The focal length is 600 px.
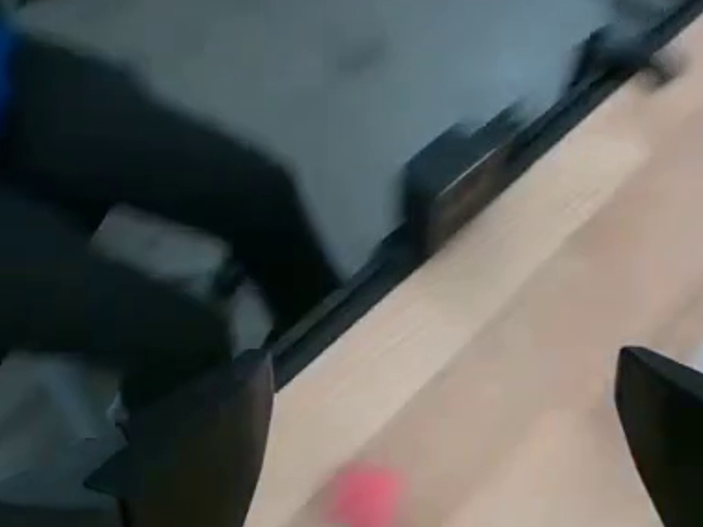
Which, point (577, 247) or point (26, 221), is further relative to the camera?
point (26, 221)

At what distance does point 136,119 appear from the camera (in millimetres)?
675

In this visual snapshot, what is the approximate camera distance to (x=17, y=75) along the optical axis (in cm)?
65.0

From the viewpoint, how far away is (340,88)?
5.077ft

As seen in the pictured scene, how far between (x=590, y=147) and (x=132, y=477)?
0.34m

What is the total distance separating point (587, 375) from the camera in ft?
0.89

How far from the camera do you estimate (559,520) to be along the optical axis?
0.24 m

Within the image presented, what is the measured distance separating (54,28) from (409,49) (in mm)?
968

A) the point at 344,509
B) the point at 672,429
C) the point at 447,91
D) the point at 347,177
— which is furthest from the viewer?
the point at 447,91

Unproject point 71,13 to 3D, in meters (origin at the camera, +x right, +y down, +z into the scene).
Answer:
(-0.777, -0.694, 1.709)

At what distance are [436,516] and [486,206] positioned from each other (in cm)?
16.0

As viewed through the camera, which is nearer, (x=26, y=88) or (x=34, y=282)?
(x=34, y=282)

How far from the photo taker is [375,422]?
0.26 meters

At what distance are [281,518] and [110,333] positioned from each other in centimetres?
42.9

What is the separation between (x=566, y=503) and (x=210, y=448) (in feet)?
0.69

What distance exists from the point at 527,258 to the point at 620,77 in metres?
0.16

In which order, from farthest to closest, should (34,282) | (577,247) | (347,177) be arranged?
(347,177), (34,282), (577,247)

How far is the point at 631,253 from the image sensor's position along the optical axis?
30.5 centimetres

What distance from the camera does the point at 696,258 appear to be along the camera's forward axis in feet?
0.99

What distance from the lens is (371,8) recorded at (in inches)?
67.61

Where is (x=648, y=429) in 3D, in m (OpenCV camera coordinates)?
(0.046, 0.026, 0.090)

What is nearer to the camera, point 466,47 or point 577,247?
point 577,247

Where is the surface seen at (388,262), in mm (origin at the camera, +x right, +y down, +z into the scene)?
(19, 0, 306)
